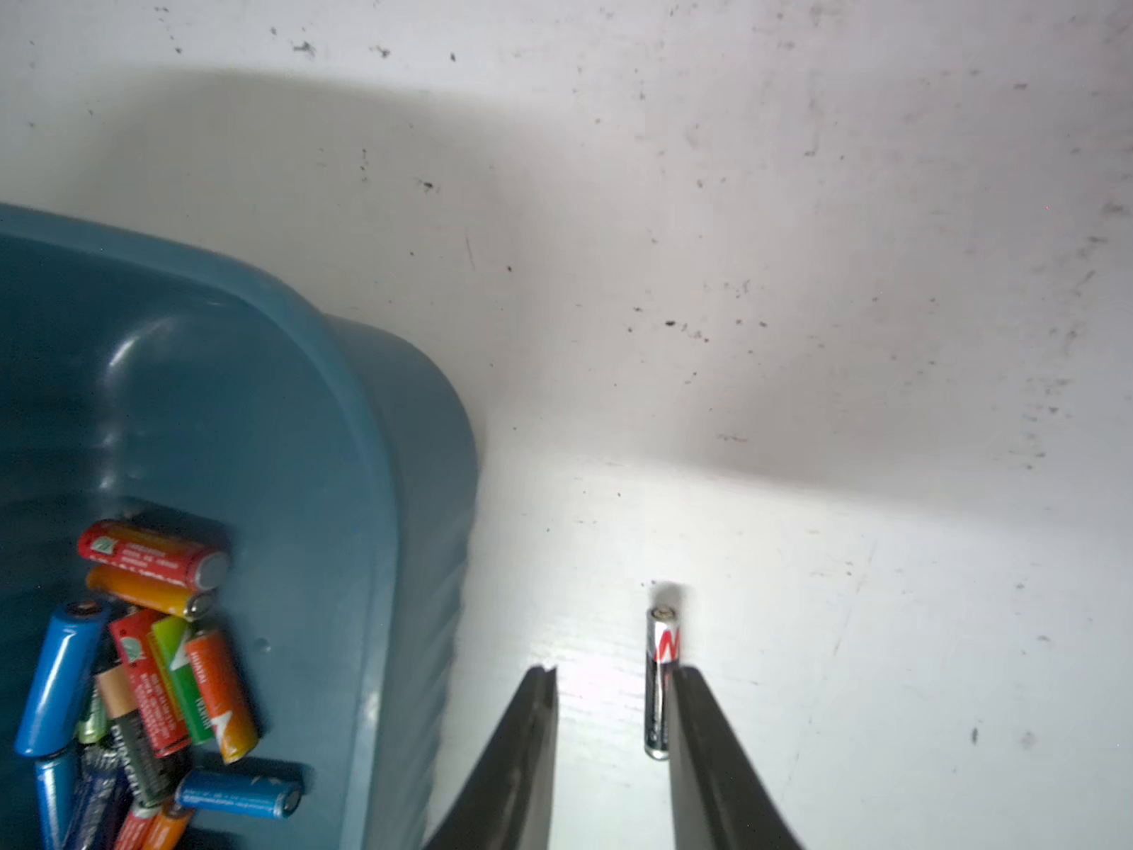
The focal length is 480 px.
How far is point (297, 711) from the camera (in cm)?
17.2
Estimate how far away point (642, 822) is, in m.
0.157
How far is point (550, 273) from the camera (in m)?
0.144
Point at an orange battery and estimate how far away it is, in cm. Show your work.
Location: (210, 656)
Edge pixels: (201, 632), (243, 756)
Span in the image = sqrt((243 - 201)**2 + (756 - 632)**2) = 131 px
Physical span ~ 4.3 cm
Depth = focal length * physical span / span in the image = 480 * 4.3 / 131 = 15.8 cm
